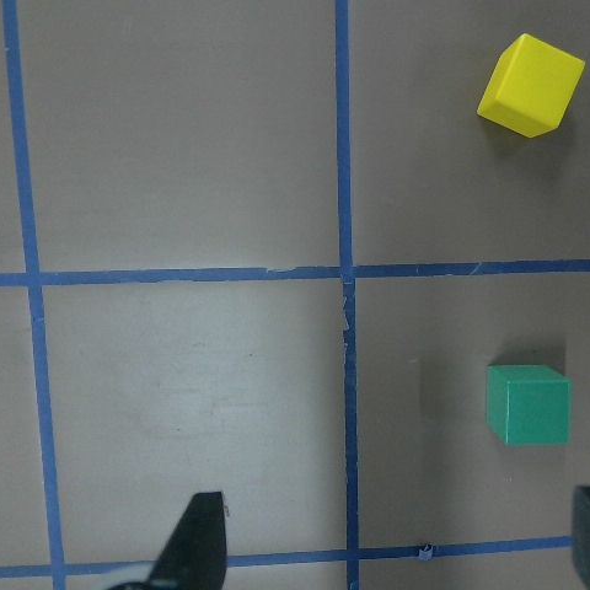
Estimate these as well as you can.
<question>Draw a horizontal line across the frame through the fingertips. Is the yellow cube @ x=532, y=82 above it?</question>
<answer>yes</answer>
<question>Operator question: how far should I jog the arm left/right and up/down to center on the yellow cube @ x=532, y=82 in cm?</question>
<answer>right 11.2; up 17.8</answer>
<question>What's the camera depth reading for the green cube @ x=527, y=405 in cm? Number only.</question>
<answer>42.2</answer>
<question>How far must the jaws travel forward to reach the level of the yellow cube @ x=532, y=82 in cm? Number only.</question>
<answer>25.5</answer>
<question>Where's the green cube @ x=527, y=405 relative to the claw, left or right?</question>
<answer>right</answer>
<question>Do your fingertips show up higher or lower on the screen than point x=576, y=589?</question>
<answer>higher</answer>
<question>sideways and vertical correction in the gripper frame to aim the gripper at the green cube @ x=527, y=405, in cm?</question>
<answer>right 11.7; down 5.2</answer>
